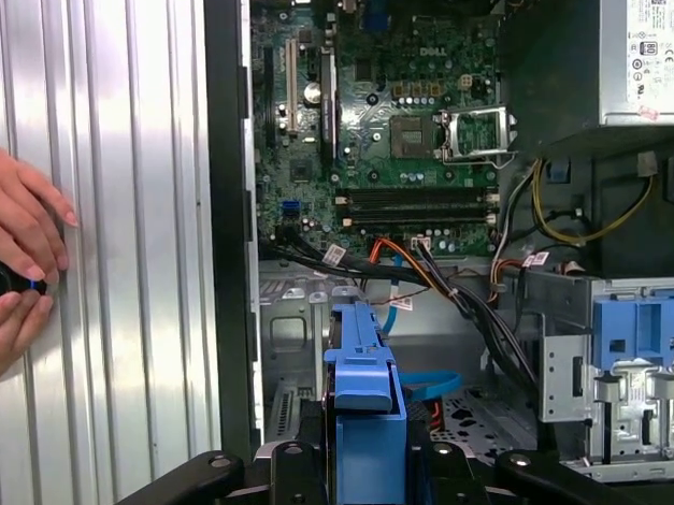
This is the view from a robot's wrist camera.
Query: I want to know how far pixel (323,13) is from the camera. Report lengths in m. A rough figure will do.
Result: 0.40
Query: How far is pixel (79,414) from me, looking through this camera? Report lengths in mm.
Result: 430
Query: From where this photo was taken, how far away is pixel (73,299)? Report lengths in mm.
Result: 425
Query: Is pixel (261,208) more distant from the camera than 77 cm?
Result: no
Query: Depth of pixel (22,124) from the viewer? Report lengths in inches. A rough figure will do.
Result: 16
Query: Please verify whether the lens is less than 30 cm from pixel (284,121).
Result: no
